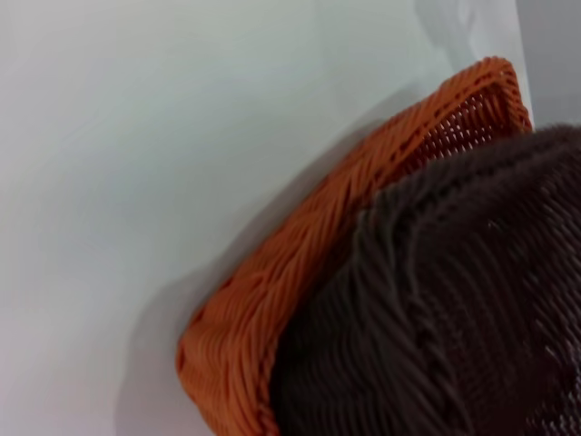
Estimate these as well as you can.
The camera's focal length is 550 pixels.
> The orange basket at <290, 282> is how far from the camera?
216 millimetres
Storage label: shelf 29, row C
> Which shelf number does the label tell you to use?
The label says to use shelf 29.
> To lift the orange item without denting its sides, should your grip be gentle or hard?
Gentle
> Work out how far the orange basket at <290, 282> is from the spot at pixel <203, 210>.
90 millimetres
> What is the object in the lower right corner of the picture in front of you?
It is a dark brown woven basket.
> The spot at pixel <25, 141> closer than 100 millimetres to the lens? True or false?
False
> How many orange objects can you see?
You can see one orange object.
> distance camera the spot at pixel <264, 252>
275 millimetres
